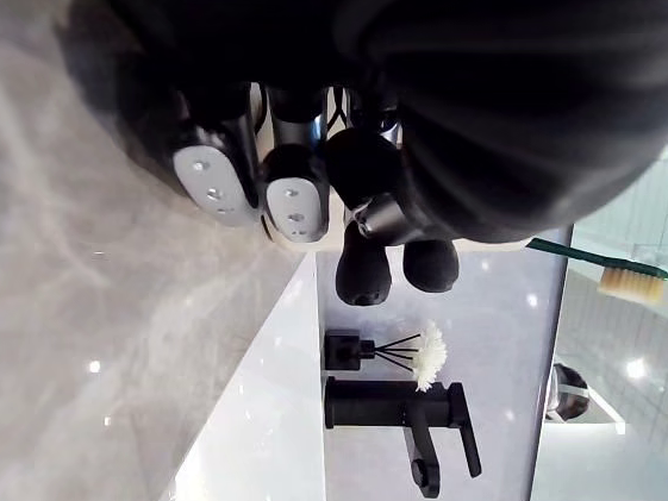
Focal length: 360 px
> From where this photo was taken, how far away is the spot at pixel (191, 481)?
31.0 centimetres
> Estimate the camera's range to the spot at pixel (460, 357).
43.5 centimetres
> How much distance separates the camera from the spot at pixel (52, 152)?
6.5 centimetres
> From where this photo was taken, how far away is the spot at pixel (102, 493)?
7.3 centimetres
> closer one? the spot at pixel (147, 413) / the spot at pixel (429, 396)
The spot at pixel (147, 413)
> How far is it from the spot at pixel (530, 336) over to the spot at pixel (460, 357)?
9.0 centimetres
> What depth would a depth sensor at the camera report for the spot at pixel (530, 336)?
42.8 centimetres
